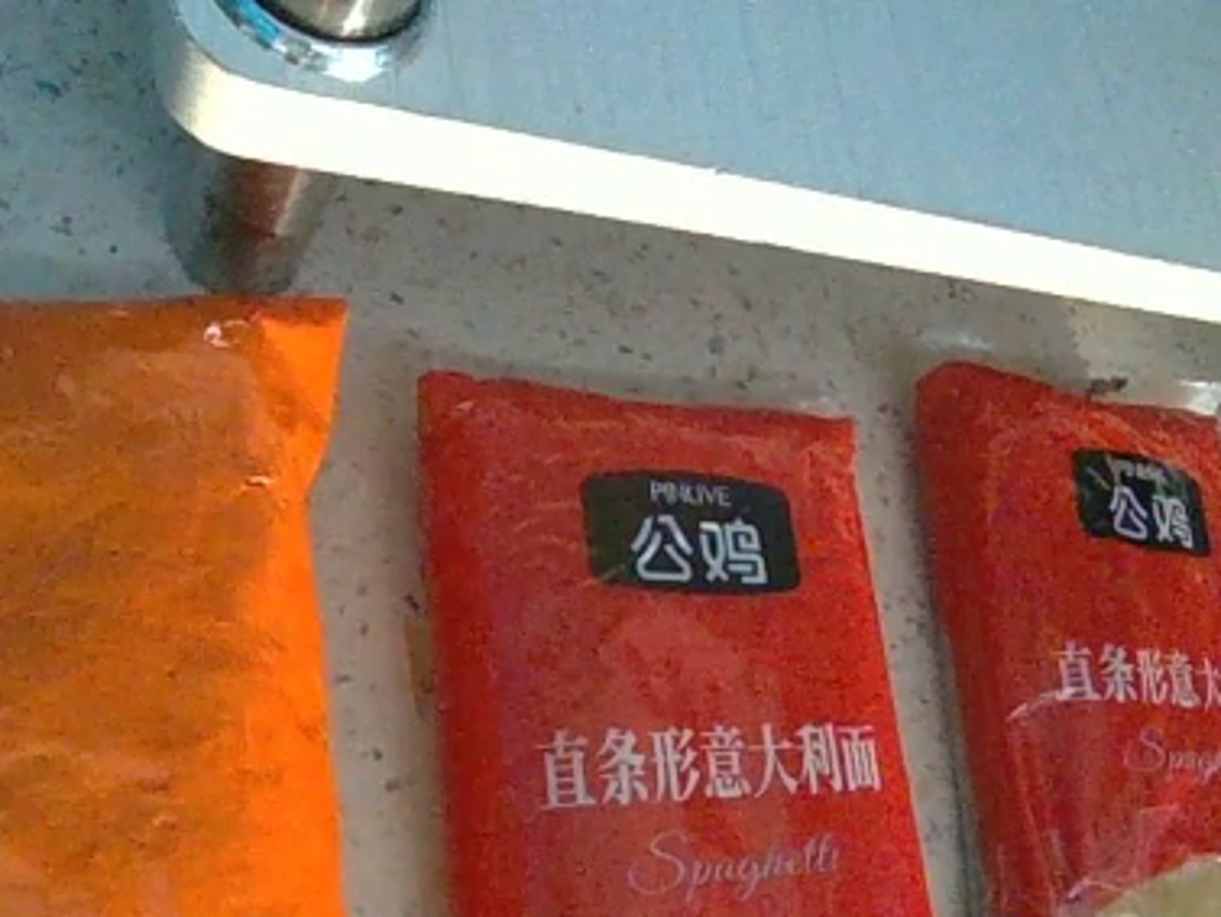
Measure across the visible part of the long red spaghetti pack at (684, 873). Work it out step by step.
Real size ≈ 7.9 cm
Edge pixels: (454, 889), (919, 857)
Size in the image = sqrt((919 - 454)^2 + (889 - 857)^2) = 466 px
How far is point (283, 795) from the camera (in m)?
0.156
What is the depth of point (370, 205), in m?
0.237
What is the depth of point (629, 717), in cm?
19.7
